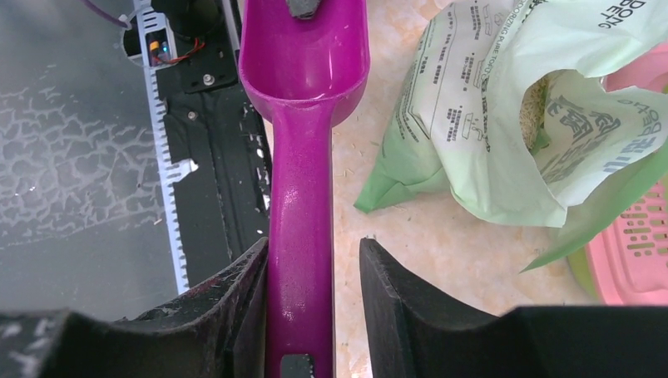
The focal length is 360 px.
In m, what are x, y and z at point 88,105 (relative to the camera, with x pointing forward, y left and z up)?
(0.454, 0.315, 0.108)

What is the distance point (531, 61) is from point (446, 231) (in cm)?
24.1

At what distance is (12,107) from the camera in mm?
457

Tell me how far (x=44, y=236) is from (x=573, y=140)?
0.562 metres

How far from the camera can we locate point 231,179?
42.8 centimetres

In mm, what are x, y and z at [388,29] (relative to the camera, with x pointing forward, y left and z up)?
(466, -69, 206)

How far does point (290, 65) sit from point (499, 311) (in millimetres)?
344

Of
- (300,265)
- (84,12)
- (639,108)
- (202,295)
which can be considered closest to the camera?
(202,295)

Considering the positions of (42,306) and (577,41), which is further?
(42,306)

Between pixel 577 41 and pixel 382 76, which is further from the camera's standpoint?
pixel 382 76

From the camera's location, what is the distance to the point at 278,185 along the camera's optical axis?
128 mm

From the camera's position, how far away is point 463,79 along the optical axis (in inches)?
12.00

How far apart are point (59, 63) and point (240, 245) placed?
1.153 feet

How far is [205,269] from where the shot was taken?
40.0cm

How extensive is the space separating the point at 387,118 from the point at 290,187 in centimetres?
33.4

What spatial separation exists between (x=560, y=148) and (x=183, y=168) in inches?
15.58

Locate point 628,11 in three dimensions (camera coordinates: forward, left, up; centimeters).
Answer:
(22.1, -17.9, 10.8)

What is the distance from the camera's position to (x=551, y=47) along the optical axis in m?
0.201

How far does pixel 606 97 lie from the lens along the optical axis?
21.9 cm

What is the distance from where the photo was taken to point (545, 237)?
1.315 ft

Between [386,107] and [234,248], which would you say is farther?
[386,107]

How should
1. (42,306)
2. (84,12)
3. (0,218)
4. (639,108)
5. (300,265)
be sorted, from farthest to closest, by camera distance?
(84,12), (0,218), (42,306), (639,108), (300,265)

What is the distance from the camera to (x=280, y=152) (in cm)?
13.3
